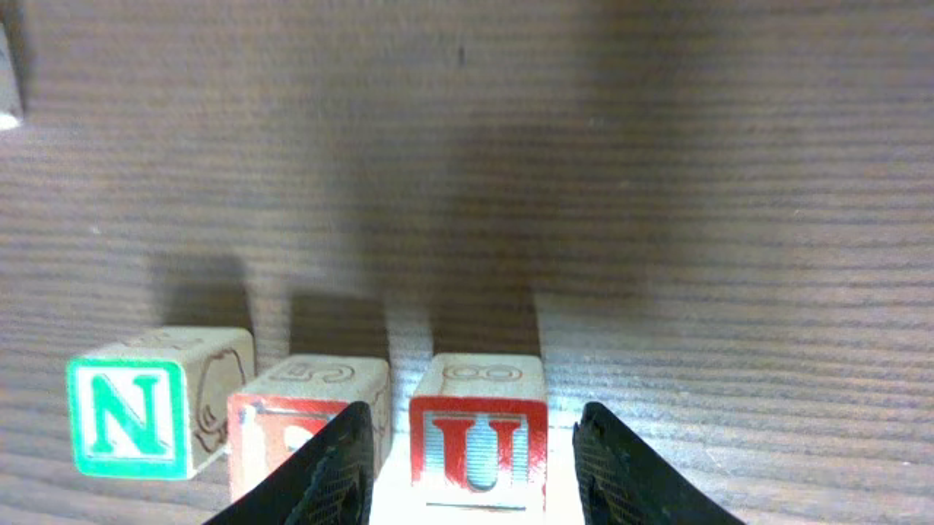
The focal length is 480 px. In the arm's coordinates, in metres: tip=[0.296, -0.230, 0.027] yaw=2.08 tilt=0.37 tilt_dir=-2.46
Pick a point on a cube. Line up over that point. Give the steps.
Cube: pixel (477, 407)
Going straight down, the gripper lands at: (465, 430)
Error right in the picture: about 0.003 m
Error up in the picture: about 0.005 m
Picture right, in the arm's axes = (cos(yaw), sin(yaw)) = (cos(2.08), sin(2.08)) = (-0.487, 0.873)
Picture up, in the arm's axes = (-sin(yaw), cos(yaw)) = (-0.873, -0.487)
Move = error right * picture right + error up * picture up = 0.003 * (-0.487, 0.873) + 0.005 * (-0.873, -0.487) = (-0.006, 0.000) m
Target = tip + move = (0.296, -0.230) + (-0.006, 0.000) = (0.290, -0.230) m
Length of the move = sqrt((-0.006)^2 + 0.000^2) = 0.006 m
Lined up already (within 0.02 m)? 0.006 < 0.02, so yes
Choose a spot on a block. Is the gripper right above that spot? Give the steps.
Block: pixel (153, 384)
Going straight down, the gripper lands at: (465, 430)
Error right in the picture: about -0.072 m
Error up in the picture: about 0.005 m
Picture right, in the arm's axes = (cos(yaw), sin(yaw)) = (cos(2.08), sin(2.08)) = (-0.487, 0.873)
Picture up, in the arm's axes = (-sin(yaw), cos(yaw)) = (-0.873, -0.487)
Move = error right * picture right + error up * picture up = -0.072 * (-0.487, 0.873) + 0.005 * (-0.873, -0.487) = (0.031, -0.065) m
Target = tip + move = (0.296, -0.230) + (0.031, -0.065) = (0.327, -0.295) m
Length of the move = sqrt(0.031^2 + (-0.065)^2) = 0.072 m
Lined up (within 0.02 m)? 0.072 >= 0.02, so no
